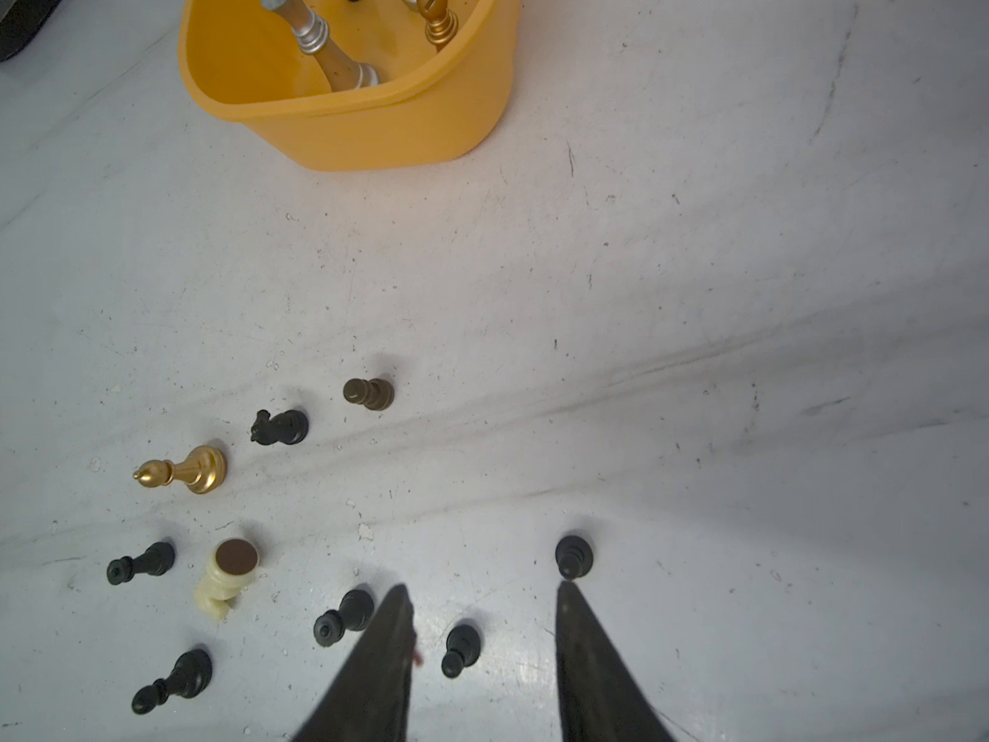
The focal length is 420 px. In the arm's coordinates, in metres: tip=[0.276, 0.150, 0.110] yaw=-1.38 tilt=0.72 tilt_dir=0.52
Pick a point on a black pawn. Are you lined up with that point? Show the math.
Black pawn: at (460, 648)
Where the gripper would land if it went straight down: (542, 538)
Error right in the picture ≈ -0.035 m
Error up in the picture ≈ -0.042 m
Picture right, in the arm's axes = (cos(yaw), sin(yaw)) = (cos(-1.38), sin(-1.38)) = (0.190, -0.982)
Picture up, in the arm's axes = (-sin(yaw), cos(yaw)) = (0.982, 0.190)
Move = error right × picture right + error up × picture up = -0.035 × (0.190, -0.982) + (-0.042) × (0.982, 0.190) = (-0.048, 0.026) m
Target = tip + move = (0.276, 0.150) + (-0.048, 0.026) = (0.228, 0.176) m
Length of the move = √((-0.048)² + 0.026²) = 0.055 m
Lined up (within 0.02 m)? 0.055 ≥ 0.02, so no
